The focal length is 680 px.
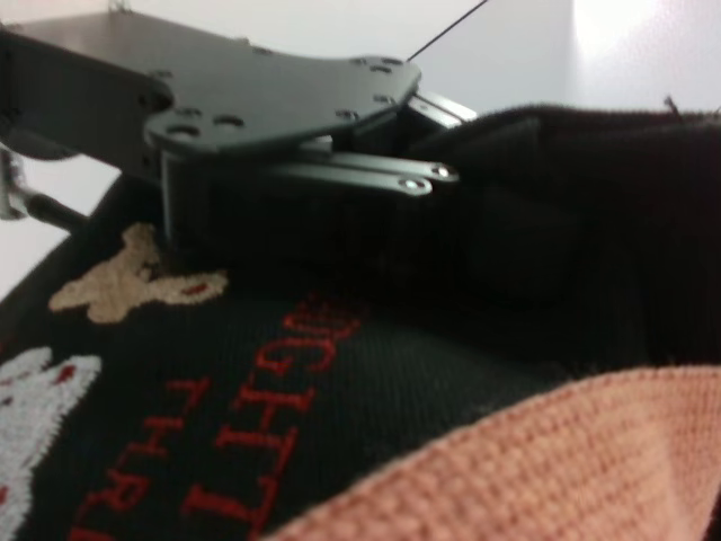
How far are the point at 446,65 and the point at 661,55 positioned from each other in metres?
0.276

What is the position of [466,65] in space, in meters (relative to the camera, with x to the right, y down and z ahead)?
(0.137, -0.285, 0.948)

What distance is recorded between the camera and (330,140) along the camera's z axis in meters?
0.121

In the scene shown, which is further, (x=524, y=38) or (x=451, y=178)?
(x=524, y=38)

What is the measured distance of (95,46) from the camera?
141mm

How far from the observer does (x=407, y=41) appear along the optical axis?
3.197 feet

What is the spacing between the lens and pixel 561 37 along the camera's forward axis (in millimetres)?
936

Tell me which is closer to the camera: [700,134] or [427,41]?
[700,134]

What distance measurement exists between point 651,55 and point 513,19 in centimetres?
21.2

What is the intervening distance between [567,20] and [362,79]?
91.2cm

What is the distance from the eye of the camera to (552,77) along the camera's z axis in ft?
2.925

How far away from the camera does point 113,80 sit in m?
0.133

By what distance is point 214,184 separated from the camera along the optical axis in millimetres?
111

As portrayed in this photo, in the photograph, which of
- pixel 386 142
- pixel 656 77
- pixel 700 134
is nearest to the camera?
pixel 700 134

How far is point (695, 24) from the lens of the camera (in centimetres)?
88.8

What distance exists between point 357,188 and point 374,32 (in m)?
0.886

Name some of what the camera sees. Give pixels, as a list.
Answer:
- strap (541,472)
- bag (372,339)

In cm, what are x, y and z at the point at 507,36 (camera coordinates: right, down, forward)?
(19.6, -33.1, 96.7)
